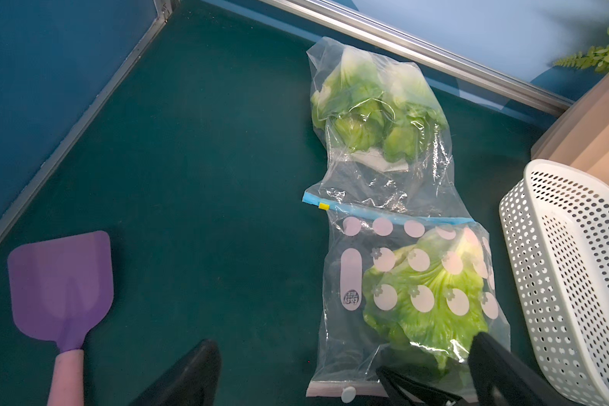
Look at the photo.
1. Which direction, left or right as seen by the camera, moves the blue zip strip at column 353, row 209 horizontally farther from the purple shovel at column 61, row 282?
right
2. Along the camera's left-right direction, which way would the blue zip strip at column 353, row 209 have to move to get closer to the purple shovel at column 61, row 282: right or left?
left
